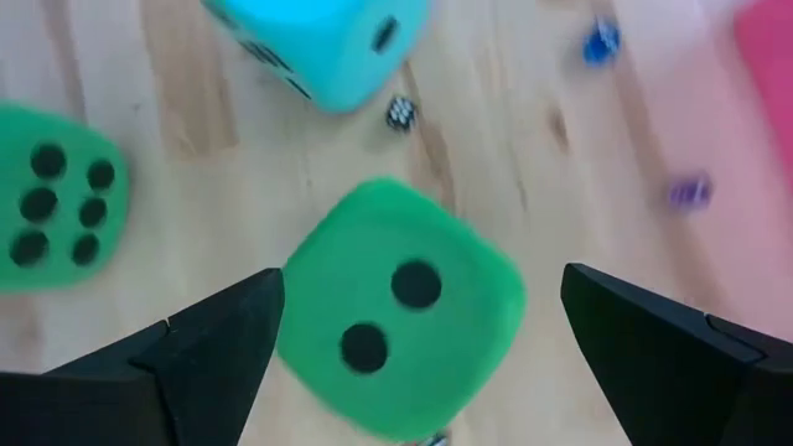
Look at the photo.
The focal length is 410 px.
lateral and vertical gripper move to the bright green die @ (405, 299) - Left by 0.7 cm / down by 1.6 cm
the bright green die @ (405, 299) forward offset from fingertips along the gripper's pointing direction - 2.1 cm
